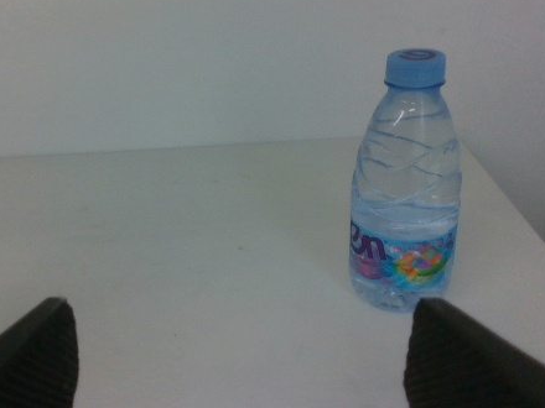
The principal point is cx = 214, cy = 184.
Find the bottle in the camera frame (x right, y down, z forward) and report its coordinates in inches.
4.5, -0.2, 13.1
